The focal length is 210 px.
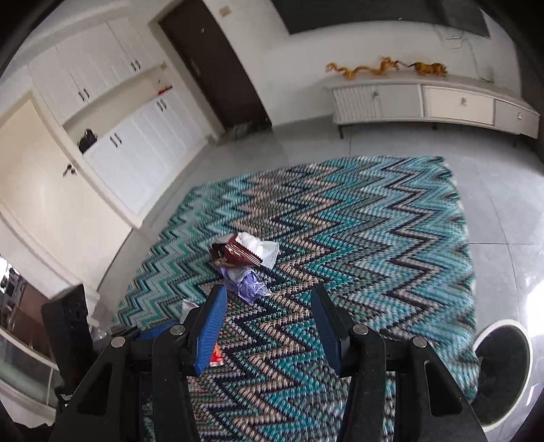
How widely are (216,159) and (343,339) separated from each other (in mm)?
1989

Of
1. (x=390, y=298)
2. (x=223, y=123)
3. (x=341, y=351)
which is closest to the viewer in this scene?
(x=341, y=351)

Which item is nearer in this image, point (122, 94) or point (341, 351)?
point (341, 351)

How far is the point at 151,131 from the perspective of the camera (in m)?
1.64

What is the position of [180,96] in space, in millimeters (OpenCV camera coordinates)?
(-974, -1530, 1777)

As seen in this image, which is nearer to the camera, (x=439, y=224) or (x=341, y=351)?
(x=341, y=351)

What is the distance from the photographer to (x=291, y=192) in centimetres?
34.0

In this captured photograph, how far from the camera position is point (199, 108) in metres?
1.96

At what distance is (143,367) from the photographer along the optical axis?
61 millimetres

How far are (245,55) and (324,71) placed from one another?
591 mm

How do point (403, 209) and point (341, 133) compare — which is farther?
point (341, 133)

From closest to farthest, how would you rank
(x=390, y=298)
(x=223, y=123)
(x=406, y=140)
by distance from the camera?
1. (x=390, y=298)
2. (x=406, y=140)
3. (x=223, y=123)

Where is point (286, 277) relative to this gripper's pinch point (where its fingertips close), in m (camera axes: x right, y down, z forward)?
(0.021, 0.015, 0.120)

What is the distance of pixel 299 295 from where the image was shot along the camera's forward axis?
228 mm

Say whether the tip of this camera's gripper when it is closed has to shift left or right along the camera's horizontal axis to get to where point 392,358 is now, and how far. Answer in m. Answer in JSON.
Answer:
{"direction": "right", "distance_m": 0.049}

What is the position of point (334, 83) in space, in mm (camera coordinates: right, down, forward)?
(418, -954, 1008)

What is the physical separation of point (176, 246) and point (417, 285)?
0.41 meters

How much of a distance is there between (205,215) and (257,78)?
142.8cm

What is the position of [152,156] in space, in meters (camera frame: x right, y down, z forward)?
(-1.136, -0.768, 1.710)

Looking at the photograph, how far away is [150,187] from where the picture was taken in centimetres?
176.1

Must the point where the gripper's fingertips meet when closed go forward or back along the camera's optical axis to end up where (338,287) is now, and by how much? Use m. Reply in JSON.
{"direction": "forward", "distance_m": 0.085}

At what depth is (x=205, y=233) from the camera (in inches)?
14.75

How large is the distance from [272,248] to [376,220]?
0.14 metres

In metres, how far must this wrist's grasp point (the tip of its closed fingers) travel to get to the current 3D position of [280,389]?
0.12

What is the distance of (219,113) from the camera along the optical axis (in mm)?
2021

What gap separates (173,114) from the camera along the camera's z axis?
1.79m
